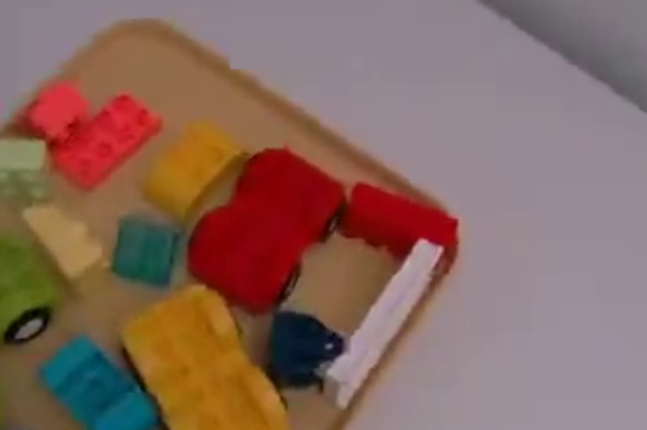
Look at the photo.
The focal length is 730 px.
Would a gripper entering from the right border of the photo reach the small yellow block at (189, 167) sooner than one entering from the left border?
No
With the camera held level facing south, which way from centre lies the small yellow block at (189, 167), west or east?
East
